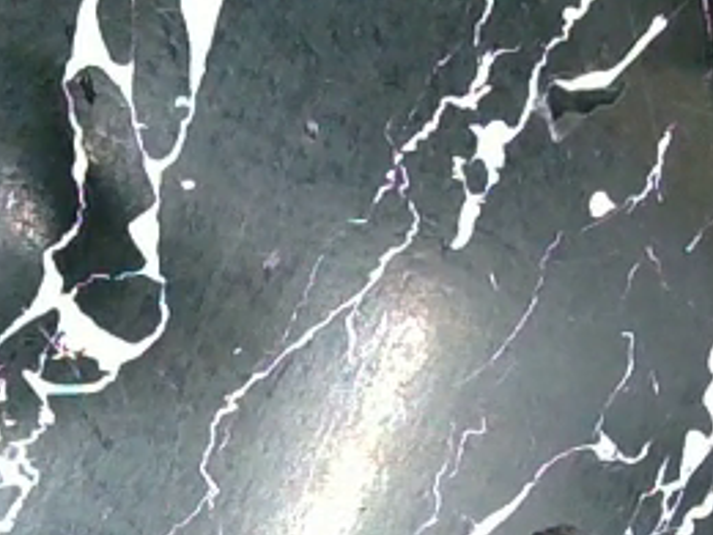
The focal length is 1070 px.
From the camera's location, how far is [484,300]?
0.229 metres

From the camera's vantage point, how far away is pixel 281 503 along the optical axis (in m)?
0.218

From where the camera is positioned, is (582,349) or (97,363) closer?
(97,363)

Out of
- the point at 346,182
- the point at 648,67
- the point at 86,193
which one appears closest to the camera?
the point at 86,193

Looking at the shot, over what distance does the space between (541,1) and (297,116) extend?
5.6cm

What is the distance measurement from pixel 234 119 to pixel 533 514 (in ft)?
0.381

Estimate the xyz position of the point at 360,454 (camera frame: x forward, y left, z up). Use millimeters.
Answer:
(224, -1, -40)

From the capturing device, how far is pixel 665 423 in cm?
25.8

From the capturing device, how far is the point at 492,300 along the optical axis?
0.756 feet

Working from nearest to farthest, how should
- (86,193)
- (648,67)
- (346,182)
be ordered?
(86,193), (346,182), (648,67)

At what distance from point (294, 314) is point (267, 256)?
0.013m

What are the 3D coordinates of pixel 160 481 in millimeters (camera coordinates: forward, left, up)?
(206, 39, -42)

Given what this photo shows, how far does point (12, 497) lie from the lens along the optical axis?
7.62 inches

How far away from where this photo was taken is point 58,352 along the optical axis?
0.193 m

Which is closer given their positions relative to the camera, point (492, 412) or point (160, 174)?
point (160, 174)

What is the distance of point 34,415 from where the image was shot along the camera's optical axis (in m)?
0.193

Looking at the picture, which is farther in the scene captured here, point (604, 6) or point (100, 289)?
point (604, 6)

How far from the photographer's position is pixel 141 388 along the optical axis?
20.1 cm

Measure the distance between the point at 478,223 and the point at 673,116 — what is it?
0.051 meters

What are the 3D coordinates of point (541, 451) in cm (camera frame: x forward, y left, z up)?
(24.4, -4.2, -4.2)

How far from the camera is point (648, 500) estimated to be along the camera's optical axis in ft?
0.858

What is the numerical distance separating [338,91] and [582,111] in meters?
0.055

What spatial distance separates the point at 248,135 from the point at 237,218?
1.5cm
